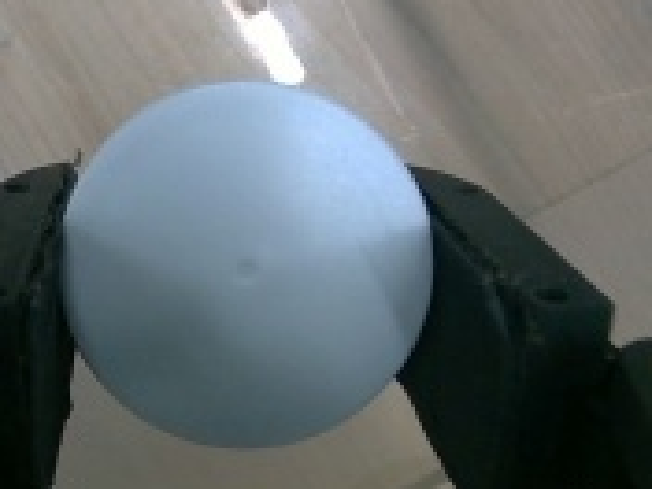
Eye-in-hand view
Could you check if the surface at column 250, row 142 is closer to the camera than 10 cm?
yes

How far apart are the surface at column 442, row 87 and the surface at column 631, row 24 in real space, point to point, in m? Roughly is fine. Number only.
0.05

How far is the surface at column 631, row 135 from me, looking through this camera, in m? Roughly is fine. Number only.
0.20

